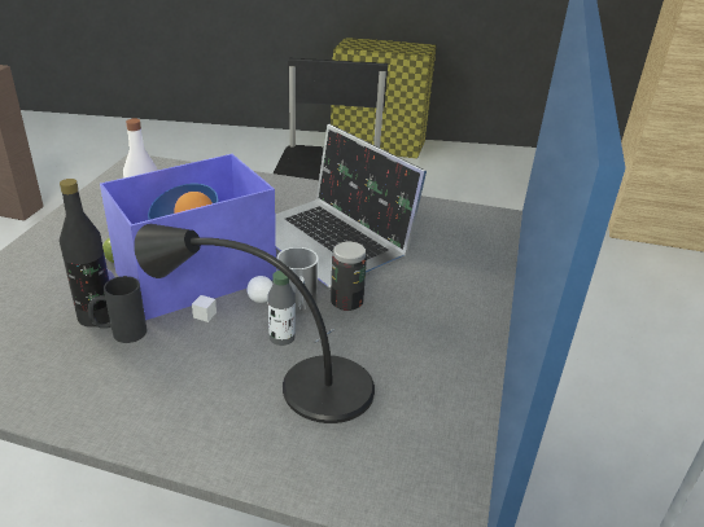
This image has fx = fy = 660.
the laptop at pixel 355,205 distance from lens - 5.3 ft.
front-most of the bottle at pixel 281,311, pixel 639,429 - The bottle at pixel 281,311.
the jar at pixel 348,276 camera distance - 4.3 ft.
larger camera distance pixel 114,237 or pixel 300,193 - Pixel 300,193.
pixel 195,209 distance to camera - 4.1 ft.
